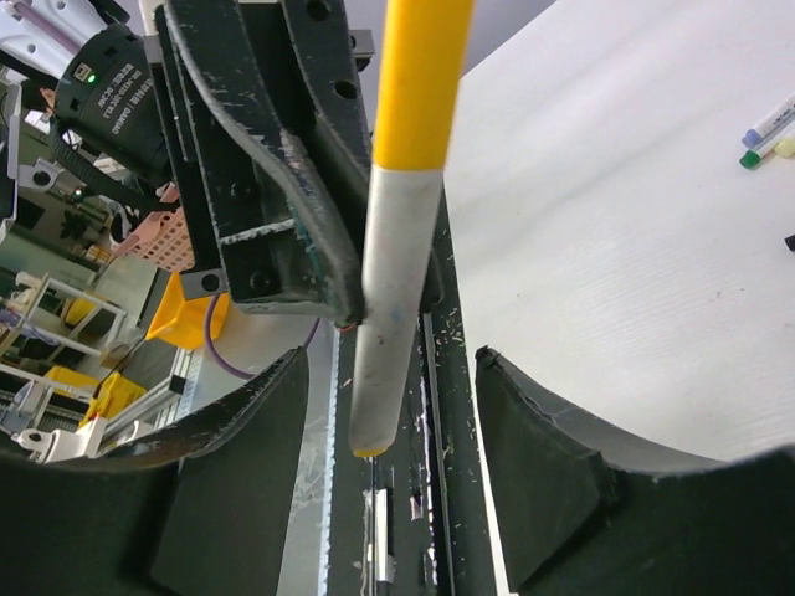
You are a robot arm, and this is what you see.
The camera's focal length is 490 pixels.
From the end effector fingertips to the pen at (426, 31) it is 10.0 cm.
